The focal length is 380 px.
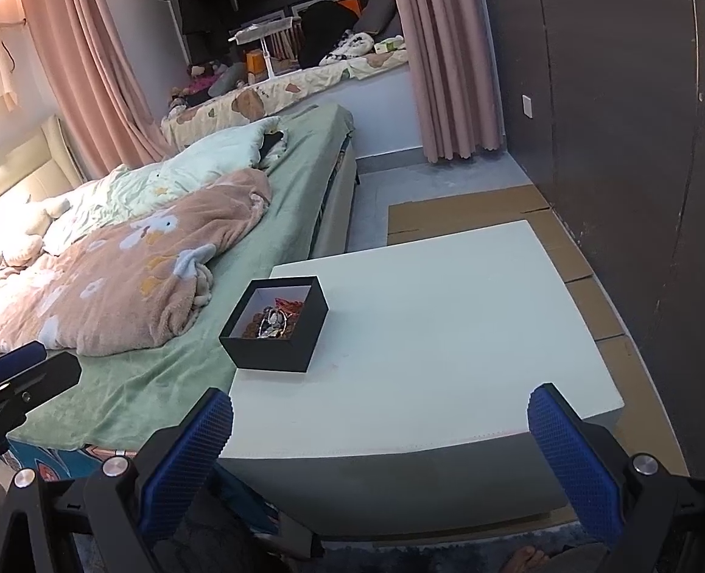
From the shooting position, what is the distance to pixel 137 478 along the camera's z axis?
0.226 ft

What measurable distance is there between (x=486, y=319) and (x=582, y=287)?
2.525 ft

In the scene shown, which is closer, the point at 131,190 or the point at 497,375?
the point at 497,375

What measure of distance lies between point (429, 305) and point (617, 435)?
596 mm

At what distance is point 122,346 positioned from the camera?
56.4cm

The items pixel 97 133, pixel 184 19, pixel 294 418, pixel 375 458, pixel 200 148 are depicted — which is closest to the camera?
pixel 375 458

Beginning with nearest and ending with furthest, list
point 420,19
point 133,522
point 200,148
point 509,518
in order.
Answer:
point 133,522 → point 509,518 → point 200,148 → point 420,19

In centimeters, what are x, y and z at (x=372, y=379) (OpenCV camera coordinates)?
(2.2, 10.6, 41.8)

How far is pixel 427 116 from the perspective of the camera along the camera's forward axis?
168.6 centimetres

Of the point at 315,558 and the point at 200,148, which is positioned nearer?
the point at 315,558

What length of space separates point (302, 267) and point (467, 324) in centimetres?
31.2

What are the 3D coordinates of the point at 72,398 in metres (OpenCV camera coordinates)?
(-0.522, 0.207, 0.528)

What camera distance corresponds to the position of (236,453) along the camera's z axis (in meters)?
0.38

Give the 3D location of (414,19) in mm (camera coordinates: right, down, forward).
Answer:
(265, -1229, 1389)

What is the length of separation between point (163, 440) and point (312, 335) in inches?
15.55

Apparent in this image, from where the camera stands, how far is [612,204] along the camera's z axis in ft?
2.71

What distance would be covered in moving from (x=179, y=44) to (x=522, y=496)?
3.28 metres

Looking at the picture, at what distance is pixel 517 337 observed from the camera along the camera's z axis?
40.0 cm

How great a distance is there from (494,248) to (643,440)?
0.59 m

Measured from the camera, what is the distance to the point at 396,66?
1.68 m

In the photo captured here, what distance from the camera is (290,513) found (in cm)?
49.7

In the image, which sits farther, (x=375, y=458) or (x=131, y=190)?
(x=131, y=190)

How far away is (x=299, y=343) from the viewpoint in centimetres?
43.9
